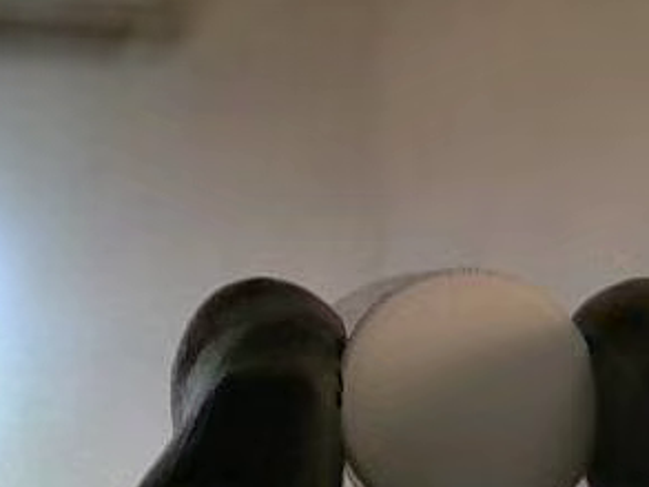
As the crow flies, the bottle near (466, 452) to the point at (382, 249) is 561mm.
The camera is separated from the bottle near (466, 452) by 85mm.
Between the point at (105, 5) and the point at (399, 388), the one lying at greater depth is the point at (105, 5).
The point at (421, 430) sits 86mm from the camera.
